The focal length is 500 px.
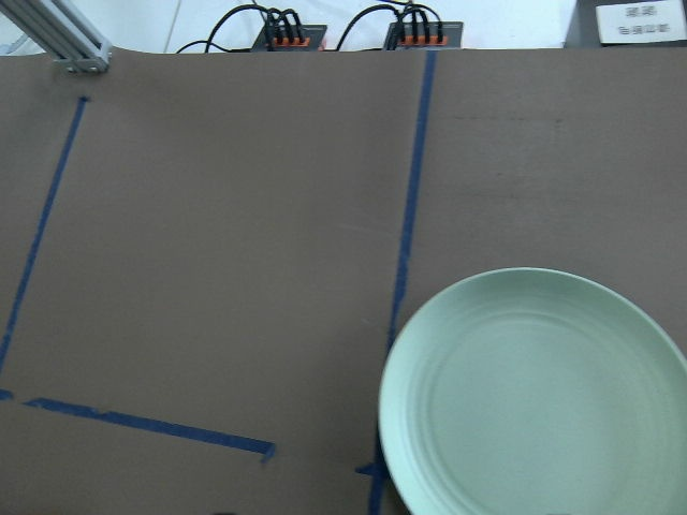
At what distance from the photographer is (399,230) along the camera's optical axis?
18.22 inches

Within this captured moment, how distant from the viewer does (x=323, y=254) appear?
18.55 inches

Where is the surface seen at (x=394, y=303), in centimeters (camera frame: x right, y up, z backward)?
(4.4, -4.2, -44.3)

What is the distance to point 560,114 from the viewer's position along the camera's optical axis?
0.464 meters

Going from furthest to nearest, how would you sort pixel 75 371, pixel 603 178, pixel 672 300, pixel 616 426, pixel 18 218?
pixel 18 218 > pixel 75 371 > pixel 603 178 > pixel 672 300 > pixel 616 426

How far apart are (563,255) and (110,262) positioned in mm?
441

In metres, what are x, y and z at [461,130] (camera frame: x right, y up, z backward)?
(0.112, 0.122, -0.480)

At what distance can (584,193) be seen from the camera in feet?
1.434

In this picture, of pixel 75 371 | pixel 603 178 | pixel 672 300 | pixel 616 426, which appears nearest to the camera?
pixel 616 426

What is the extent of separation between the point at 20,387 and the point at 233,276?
24.4cm

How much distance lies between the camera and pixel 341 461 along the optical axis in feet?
1.353

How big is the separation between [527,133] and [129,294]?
1.377 ft

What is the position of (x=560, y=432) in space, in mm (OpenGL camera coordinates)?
(166, -136, -380)

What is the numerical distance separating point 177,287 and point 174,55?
286 mm

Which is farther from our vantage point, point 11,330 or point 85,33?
point 85,33

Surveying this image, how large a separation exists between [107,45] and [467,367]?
0.550 metres

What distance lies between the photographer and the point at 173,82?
1.883 feet

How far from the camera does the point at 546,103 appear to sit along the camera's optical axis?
47.0 cm

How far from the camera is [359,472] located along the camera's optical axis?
1.336 feet

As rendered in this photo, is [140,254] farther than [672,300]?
Yes

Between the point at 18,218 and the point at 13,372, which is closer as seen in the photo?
the point at 13,372

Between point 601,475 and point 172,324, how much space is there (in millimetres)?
388

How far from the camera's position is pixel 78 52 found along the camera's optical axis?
0.573m
